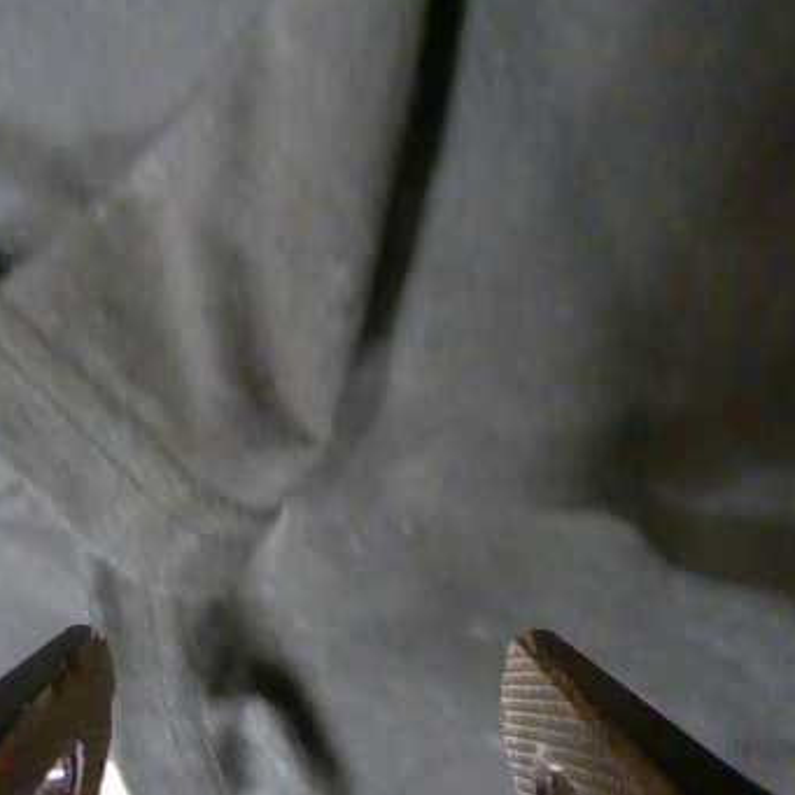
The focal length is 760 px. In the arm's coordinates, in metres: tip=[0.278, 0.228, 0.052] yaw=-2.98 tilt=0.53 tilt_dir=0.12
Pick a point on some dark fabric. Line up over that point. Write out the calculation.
Dark fabric: pixel (588, 409)
Going straight down, the gripper lands at: (468, 466)
Gap right in the image ~ 0.020 m
Gap up in the image ~ 0.016 m
Image right, in the arm's axes = (cos(yaw), sin(yaw)) = (cos(-2.98), sin(-2.98)) = (-0.987, -0.161)
Image up, in the arm's axes = (-sin(yaw), cos(yaw)) = (0.161, -0.987)
Move = gap right * image right + gap up * image up = 0.020 * (-0.987, -0.161) + 0.016 * (0.161, -0.987) = (-0.017, -0.019) m
Target = tip + move = (0.278, 0.228) + (-0.017, -0.019) = (0.261, 0.209) m
Length of the move = sqrt((-0.017)**2 + (-0.019)**2) = 0.025 m
Lined up before the move (within 0.02 m)? 0.025 >= 0.02, so no
